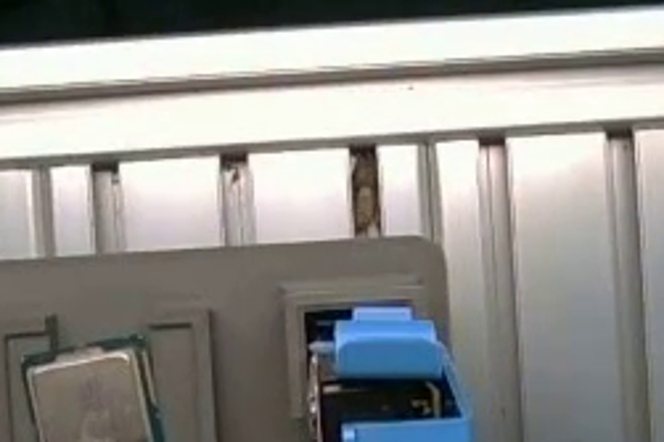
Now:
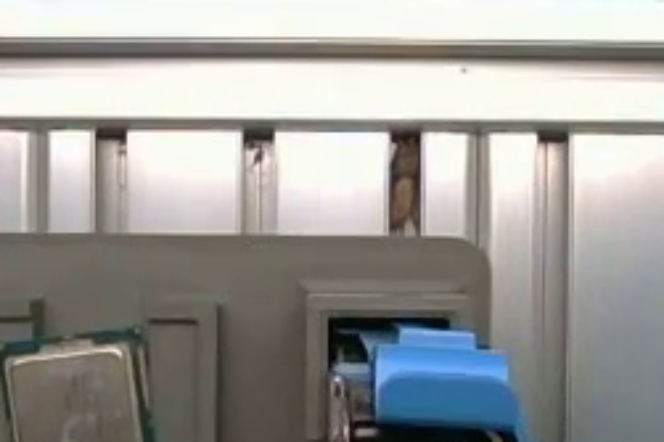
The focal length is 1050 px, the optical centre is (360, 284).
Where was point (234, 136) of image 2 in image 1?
[212, 160]
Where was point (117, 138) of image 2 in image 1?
[110, 170]
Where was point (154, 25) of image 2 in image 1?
[136, 68]
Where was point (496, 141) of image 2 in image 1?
[442, 149]
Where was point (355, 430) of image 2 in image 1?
[323, 388]
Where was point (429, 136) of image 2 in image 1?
[383, 148]
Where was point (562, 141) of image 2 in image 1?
[500, 145]
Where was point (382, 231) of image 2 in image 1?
[348, 235]
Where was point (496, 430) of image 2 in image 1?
[432, 380]
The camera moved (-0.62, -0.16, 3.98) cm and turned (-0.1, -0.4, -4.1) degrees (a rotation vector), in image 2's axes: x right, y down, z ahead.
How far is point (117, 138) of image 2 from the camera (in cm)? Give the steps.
In image 1: (110, 170)
Lens distortion: small
With the camera's turn undone = (110, 170) rotated by (0.1, 0.4, 4.1) degrees = (127, 151)
Parallax in y = 151 − 138 = 13 px
Pixels from centre = 151 − 284 = -133 px
Depth = (focal length × move down − pixels from centre × move ahead) / parallax = (1050 × (-0.16) − (-133) × 3.98) / 13 = (-168 − (-529.34)) / 13 = 361.34 / 13 = 27.8 cm
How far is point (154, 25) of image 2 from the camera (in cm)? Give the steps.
In image 1: (136, 68)
Lens distortion: small
With the camera's turn undone = (136, 68) rotated by (0.1, 0.4, 4.1) degrees = (160, 51)
Parallax in y = 51 − 25 = 26 px
Pixels from centre = 51 − 284 = -233 px
Depth = (focal length × move down − pixels from centre × move ahead) / parallax = (1050 × (-0.16) − (-233) × 3.98) / 26 = (-168 − (-927.34)) / 26 = 759.34 / 26 = 29.2 cm
